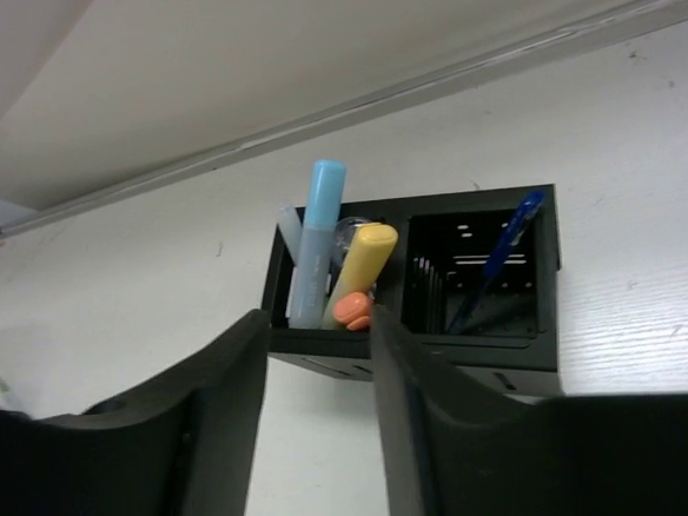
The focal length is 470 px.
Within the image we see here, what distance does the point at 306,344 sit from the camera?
0.29 m

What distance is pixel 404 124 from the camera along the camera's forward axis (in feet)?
1.61

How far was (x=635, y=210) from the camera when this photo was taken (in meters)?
0.36

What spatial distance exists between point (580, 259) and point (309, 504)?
11.66 inches

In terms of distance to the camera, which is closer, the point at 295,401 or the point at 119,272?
the point at 295,401

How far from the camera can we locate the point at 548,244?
9.93 inches

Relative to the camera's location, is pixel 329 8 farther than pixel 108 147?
No

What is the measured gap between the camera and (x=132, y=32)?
1.453 feet

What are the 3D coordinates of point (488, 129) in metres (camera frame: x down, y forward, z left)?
(-0.123, 0.445, -0.138)

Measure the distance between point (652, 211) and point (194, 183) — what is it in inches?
19.62

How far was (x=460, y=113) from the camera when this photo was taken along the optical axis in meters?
0.47

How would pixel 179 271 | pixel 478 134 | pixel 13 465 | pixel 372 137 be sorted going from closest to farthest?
pixel 13 465
pixel 478 134
pixel 372 137
pixel 179 271

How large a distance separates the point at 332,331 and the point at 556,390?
0.469 feet

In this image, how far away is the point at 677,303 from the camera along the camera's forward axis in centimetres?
32.8

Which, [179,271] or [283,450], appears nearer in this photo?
[283,450]

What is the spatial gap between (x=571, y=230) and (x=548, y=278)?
15.7cm

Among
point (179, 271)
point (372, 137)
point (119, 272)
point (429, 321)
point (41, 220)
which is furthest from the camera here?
point (41, 220)

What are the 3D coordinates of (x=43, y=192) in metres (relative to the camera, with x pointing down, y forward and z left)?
(-0.109, 0.763, 0.504)

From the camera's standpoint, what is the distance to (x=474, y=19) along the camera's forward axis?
0.45 metres

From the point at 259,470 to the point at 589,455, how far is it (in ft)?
1.42

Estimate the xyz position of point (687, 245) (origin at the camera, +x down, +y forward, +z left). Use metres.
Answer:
(-0.009, 0.338, -0.249)

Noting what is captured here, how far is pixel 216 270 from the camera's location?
1.729ft

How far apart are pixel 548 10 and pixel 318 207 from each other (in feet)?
1.09
